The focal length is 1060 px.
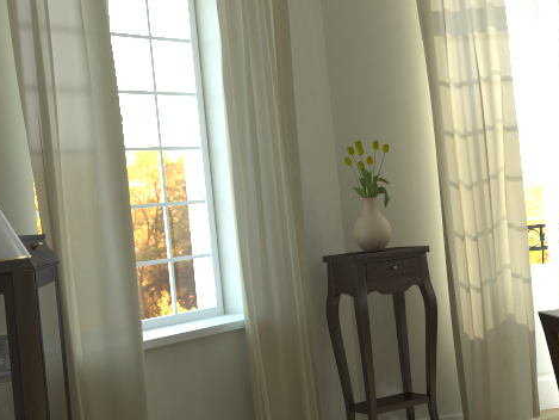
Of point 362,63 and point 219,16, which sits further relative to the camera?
point 362,63

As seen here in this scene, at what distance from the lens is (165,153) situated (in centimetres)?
554

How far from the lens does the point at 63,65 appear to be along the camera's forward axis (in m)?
4.47

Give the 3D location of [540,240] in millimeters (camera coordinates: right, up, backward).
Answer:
(1637, -191, -6562)

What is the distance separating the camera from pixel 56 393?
3.44 metres

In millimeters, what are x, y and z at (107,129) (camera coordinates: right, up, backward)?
(-729, 343, -4538)

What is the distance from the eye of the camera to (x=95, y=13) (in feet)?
14.9

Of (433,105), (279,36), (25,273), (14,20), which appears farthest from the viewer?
(433,105)

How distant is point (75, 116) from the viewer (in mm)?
4492

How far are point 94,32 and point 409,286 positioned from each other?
2240 millimetres

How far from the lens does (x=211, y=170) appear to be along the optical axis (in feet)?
18.9

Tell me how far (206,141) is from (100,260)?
145cm

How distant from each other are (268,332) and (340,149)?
4.27ft

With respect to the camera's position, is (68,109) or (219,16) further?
(219,16)

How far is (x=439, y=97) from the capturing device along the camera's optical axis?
19.9 ft

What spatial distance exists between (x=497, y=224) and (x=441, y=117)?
704 millimetres

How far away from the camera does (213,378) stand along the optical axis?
5.24 meters

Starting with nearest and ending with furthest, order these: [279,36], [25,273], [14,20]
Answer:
[25,273] < [14,20] < [279,36]

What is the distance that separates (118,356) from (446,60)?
2.68 m

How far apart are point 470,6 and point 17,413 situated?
389 cm

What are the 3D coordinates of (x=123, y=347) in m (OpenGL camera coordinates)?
(-0.65, -0.58, -4.48)

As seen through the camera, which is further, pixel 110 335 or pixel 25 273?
pixel 110 335

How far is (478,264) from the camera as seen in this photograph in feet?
19.6
